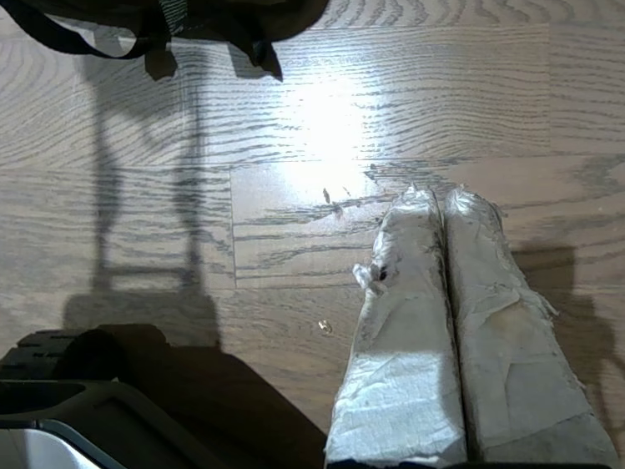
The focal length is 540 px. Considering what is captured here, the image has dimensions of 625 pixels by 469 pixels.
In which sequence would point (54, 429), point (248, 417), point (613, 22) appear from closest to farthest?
point (54, 429)
point (613, 22)
point (248, 417)

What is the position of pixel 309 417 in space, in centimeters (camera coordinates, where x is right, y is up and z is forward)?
(-0.1, -19.3, 57.2)

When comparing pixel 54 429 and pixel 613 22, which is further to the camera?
pixel 613 22

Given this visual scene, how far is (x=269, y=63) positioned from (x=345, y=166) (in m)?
0.13

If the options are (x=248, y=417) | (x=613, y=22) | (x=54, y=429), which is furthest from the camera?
(x=248, y=417)

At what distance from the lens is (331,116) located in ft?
1.78

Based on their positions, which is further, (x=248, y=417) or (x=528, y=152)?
(x=248, y=417)

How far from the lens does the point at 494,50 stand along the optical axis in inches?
19.98

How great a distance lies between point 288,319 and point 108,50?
325mm

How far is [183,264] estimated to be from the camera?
0.58 m

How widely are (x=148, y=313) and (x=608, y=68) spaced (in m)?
0.53

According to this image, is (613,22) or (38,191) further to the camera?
(38,191)

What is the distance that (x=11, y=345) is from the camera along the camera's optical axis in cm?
62.8

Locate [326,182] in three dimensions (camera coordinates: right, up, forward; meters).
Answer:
(0.016, 0.052, 0.549)

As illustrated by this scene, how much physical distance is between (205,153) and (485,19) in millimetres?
309

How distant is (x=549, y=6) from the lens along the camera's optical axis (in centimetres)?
49.4

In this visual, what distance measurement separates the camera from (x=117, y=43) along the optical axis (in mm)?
571

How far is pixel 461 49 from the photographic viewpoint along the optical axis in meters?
0.51

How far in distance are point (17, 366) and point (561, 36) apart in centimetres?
57.3

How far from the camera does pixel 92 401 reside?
0.38 metres

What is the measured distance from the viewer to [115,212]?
0.59 meters

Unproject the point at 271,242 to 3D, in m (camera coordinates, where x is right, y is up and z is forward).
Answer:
(-0.040, -0.008, 0.565)

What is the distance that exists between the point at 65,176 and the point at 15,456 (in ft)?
1.09
